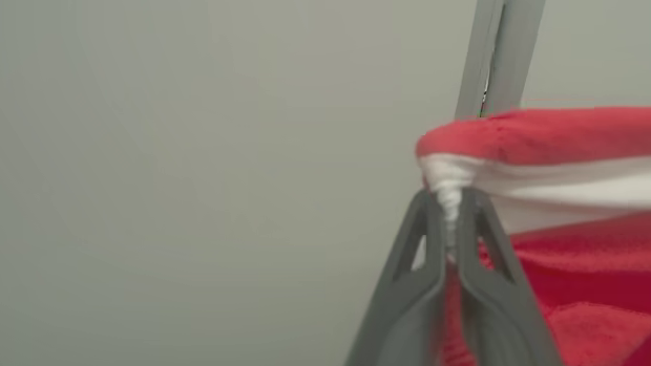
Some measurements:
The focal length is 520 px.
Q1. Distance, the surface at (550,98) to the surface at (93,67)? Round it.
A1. 43 centimeters

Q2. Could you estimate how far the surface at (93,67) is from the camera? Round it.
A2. 47 centimeters

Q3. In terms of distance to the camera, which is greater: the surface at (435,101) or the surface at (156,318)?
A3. The surface at (156,318)

